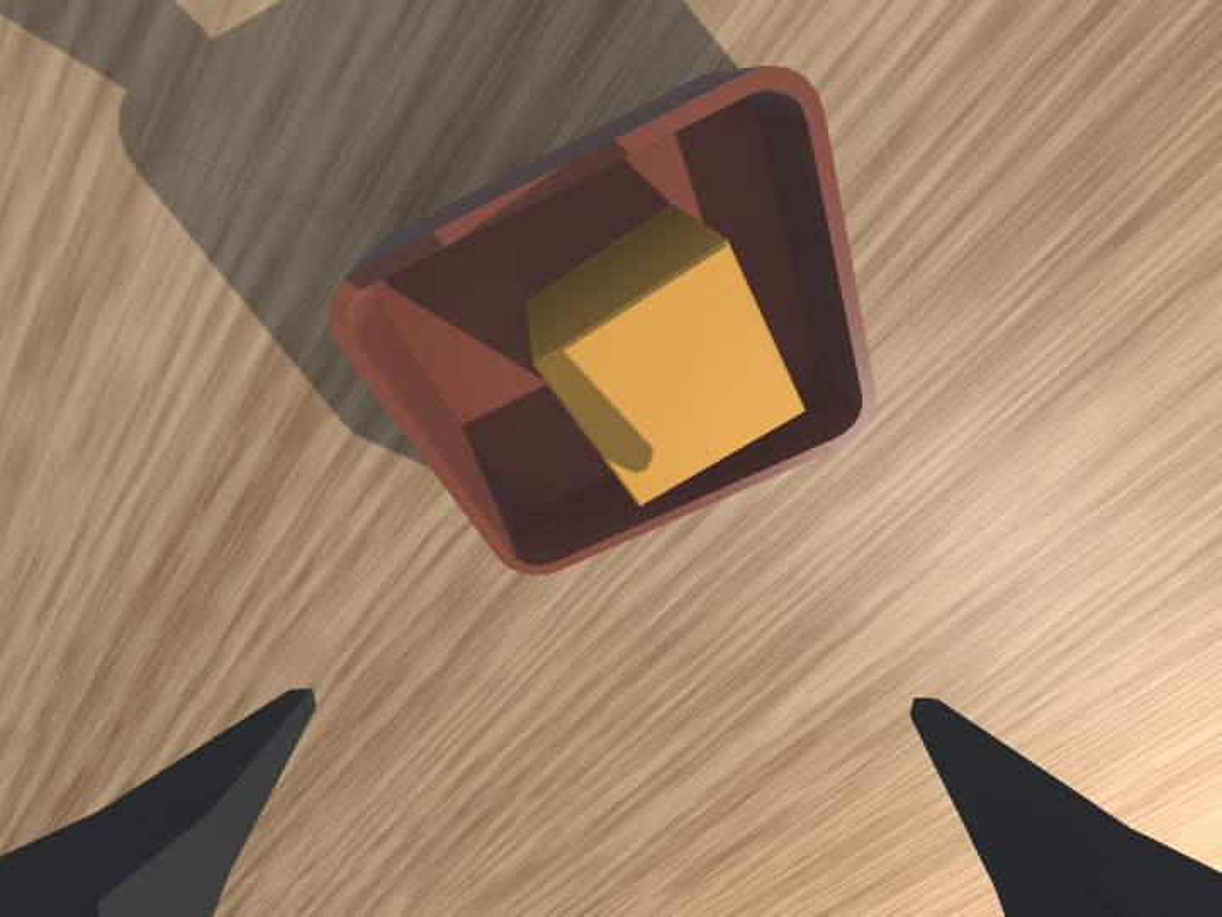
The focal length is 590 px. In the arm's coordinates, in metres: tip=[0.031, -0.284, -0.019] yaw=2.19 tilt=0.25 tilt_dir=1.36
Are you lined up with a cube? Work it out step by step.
Cube: pixel (661, 354)
Spot straight below the gripper: (586, 558)
Offset right in the image ≈ 0.011 m
Offset up in the image ≈ 0.056 m
Image right, in the arm's axes = (cos(yaw), sin(yaw)) = (cos(2.19), sin(2.19)) = (-0.580, 0.814)
Image up, in the arm's axes = (-sin(yaw), cos(yaw)) = (-0.814, -0.580)
Move = offset right × image right + offset up × image up = 0.011 × (-0.580, 0.814) + 0.056 × (-0.814, -0.580) = (-0.052, -0.024) m
Goal = tip + move = (0.031, -0.284) + (-0.052, -0.024) = (-0.021, -0.308) m
Length of the move = √((-0.052)² + (-0.024)²) = 0.057 m
Lined up (within 0.02 m)? 0.057 ≥ 0.02, so no
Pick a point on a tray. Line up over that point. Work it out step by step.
Tray: pixel (481, 287)
Spot straight below the gripper: (586, 558)
Offset right in the image ≈ -0.019 m
Offset up in the image ≈ 0.058 m
Image right, in the arm's axes = (cos(yaw), sin(yaw)) = (cos(2.19), sin(2.19)) = (-0.580, 0.814)
Image up, in the arm's axes = (-sin(yaw), cos(yaw)) = (-0.814, -0.580)
Move = offset right × image right + offset up × image up = -0.019 × (-0.580, 0.814) + 0.058 × (-0.814, -0.580) = (-0.036, -0.049) m
Goal = tip + move = (0.031, -0.284) + (-0.036, -0.049) = (-0.005, -0.333) m
Length of the move = √((-0.036)² + (-0.049)²) = 0.061 m
Already lined up (within 0.02 m)? 0.061 ≥ 0.02, so no
